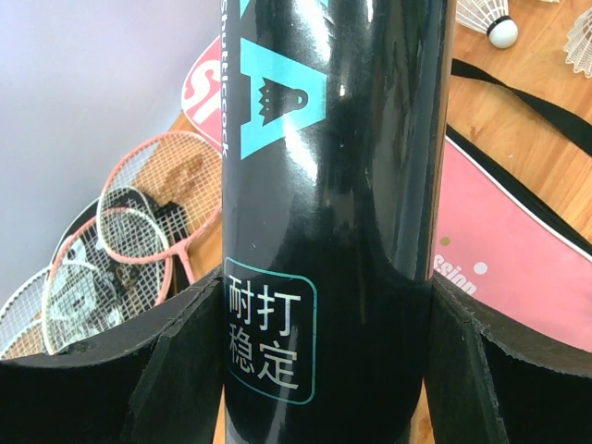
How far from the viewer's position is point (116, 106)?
0.666 metres

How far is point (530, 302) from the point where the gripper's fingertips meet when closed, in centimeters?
20.2

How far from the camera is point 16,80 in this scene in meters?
0.575

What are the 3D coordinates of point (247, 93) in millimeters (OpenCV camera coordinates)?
(-11, -29, 93)

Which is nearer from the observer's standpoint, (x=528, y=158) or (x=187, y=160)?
(x=528, y=158)

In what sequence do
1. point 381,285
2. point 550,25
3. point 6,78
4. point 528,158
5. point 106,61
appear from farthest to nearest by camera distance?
point 106,61, point 6,78, point 550,25, point 528,158, point 381,285

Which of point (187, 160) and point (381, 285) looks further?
point (187, 160)

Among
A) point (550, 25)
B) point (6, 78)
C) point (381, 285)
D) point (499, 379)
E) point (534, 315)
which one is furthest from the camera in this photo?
point (6, 78)

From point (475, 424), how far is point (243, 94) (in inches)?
3.53

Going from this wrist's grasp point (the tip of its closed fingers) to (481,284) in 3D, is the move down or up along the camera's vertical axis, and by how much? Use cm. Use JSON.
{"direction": "down", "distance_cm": 2.9}

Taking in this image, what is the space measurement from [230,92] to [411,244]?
2.26 inches

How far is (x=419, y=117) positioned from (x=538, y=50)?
384 mm

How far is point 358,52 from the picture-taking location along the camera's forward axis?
3.27 inches

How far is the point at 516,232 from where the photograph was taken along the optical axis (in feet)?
0.983

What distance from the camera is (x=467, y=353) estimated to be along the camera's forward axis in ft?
0.287

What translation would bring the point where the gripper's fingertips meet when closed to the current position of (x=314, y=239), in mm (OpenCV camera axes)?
(-7, -15, -58)

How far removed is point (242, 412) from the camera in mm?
108

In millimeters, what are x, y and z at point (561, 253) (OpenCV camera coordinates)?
(192, 23, 273)

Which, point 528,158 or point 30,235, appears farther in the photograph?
point 30,235

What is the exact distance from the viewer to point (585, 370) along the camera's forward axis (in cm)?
5.7

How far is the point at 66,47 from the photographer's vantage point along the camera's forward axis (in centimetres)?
59.7

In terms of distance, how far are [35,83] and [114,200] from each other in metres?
0.191

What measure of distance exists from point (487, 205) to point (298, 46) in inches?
11.34

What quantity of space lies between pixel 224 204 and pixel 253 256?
19 mm

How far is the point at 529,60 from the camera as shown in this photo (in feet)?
1.234

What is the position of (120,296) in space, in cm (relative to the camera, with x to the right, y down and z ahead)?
(-22.2, 9.5, 52.7)

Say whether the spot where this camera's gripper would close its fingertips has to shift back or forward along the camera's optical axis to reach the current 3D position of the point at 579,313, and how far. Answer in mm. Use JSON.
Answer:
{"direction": "forward", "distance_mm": 100}
